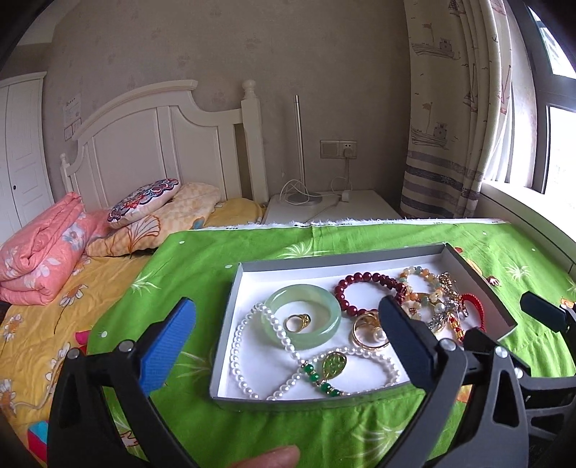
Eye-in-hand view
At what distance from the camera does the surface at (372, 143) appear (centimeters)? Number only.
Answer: 93.4
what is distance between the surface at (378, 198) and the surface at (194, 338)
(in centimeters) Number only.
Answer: 93.8
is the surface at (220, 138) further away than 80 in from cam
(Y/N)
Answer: N
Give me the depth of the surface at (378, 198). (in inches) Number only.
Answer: 36.8
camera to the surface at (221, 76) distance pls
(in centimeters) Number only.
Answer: 80.2
